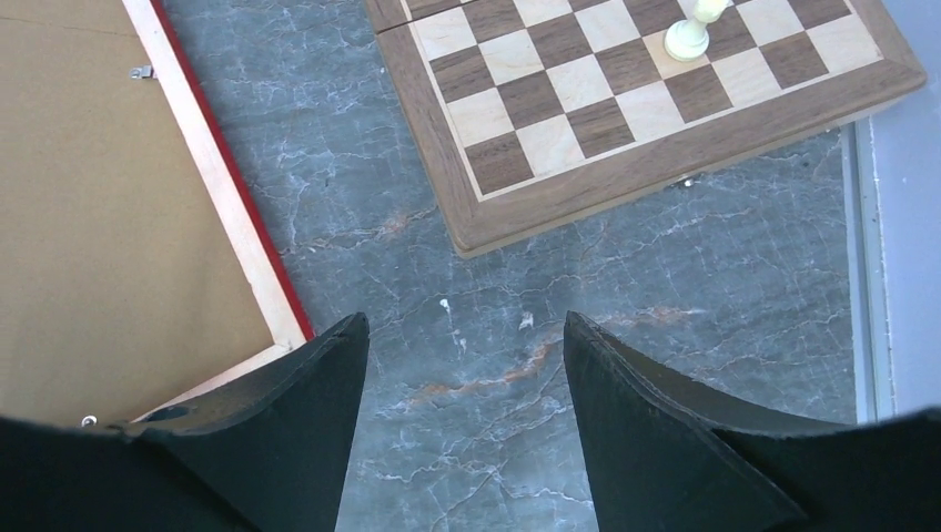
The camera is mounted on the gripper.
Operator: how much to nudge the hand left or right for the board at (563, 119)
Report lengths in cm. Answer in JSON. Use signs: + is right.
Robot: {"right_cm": 5.5}
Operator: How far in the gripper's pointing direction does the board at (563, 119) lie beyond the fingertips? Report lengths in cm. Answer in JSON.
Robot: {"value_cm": 15.6}
